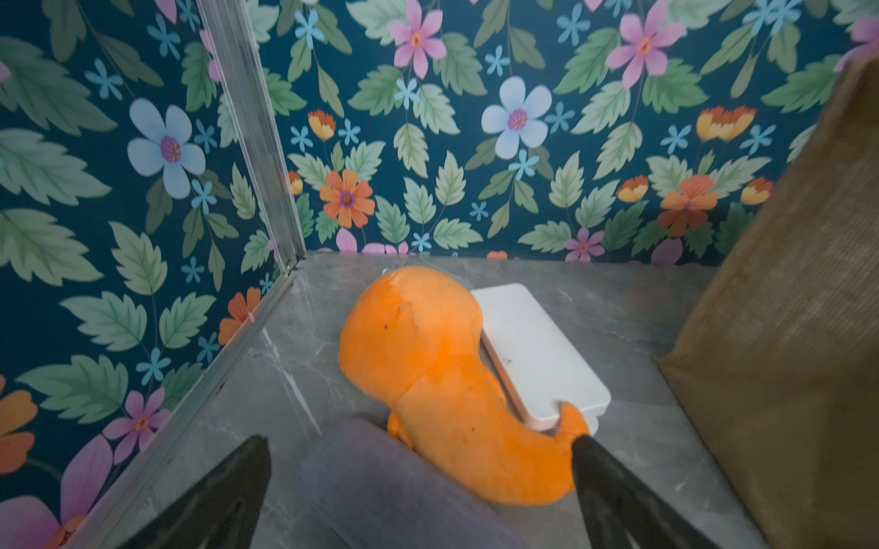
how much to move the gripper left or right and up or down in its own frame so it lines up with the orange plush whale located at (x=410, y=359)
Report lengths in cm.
left by 1.1 cm; down by 6.8 cm
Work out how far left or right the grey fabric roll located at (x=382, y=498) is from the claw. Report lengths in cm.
left by 2.6 cm
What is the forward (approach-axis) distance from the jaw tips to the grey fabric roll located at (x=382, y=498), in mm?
48 mm
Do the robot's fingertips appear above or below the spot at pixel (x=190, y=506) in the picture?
above
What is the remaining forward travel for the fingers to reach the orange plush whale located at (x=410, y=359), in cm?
11.7 cm
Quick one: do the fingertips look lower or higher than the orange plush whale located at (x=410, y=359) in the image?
lower
